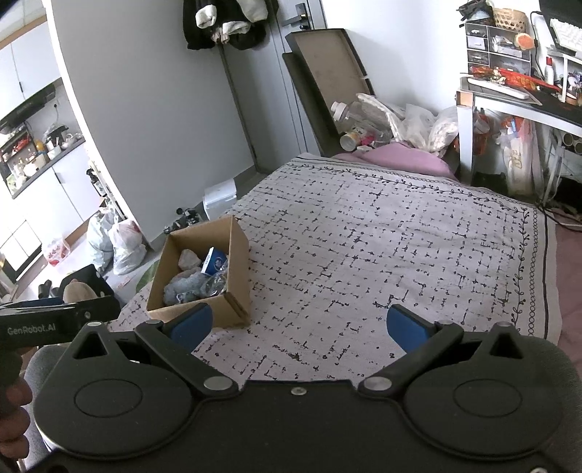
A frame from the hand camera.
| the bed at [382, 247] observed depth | 49 centimetres |
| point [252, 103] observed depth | 152 centimetres |
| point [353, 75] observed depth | 97 centimetres |
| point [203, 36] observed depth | 109 centimetres |
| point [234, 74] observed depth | 143 centimetres |
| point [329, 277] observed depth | 47 centimetres |
